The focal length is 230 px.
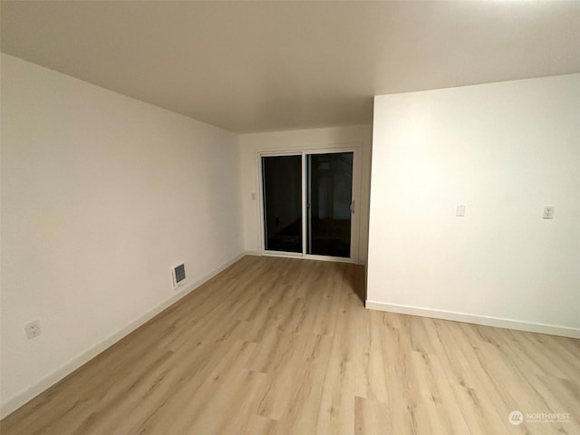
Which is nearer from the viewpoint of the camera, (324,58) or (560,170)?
(324,58)

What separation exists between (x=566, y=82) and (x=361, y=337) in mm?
2811

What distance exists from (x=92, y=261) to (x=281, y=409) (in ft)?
6.25

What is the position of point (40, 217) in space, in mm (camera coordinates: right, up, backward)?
(-1766, 3, -1612)

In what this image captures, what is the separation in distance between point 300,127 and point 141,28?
2769 millimetres

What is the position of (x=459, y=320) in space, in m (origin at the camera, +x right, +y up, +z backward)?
(1.78, -1.08, -2.40)

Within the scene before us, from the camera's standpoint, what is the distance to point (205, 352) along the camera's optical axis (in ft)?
6.62

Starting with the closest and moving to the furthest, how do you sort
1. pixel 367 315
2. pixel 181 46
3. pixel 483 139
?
pixel 181 46
pixel 483 139
pixel 367 315

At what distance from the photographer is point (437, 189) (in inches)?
90.1

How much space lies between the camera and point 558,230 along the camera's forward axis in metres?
2.06

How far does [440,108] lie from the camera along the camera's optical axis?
218 cm

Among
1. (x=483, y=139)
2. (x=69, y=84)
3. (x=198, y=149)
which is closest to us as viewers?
(x=69, y=84)

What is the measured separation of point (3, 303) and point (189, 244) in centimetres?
169

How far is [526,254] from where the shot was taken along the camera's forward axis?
2156mm

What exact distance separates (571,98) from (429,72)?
127 cm

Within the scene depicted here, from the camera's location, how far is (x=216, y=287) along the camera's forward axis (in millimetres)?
3215

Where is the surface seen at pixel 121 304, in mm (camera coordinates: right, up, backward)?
(-1626, -846, -2205)

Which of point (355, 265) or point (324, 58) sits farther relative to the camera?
point (355, 265)

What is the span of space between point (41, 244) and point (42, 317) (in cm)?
53

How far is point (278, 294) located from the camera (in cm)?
303

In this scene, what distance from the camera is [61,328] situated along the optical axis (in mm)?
1743

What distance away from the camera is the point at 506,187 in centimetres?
213
